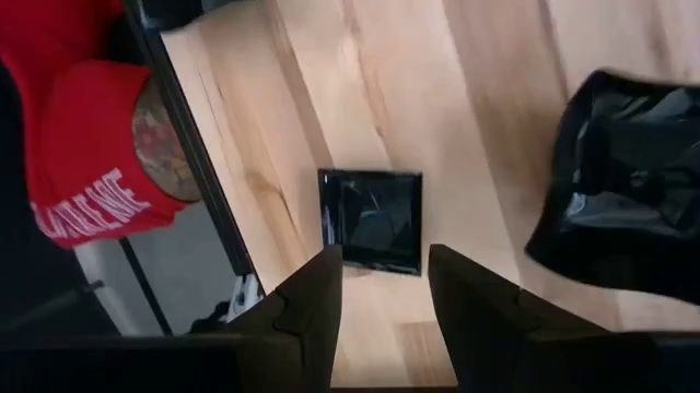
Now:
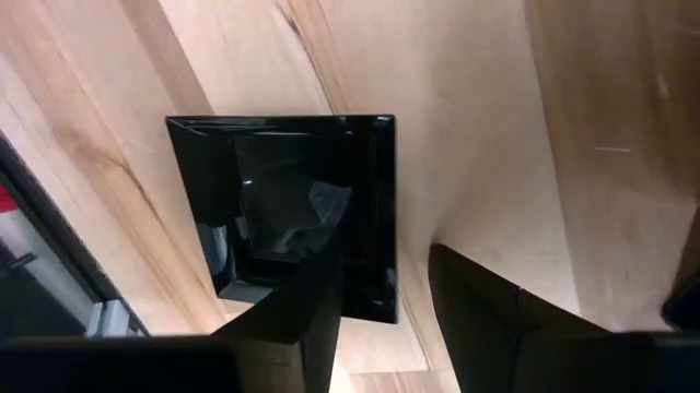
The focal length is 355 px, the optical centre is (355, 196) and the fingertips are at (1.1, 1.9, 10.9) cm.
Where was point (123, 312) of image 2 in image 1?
[255, 283]
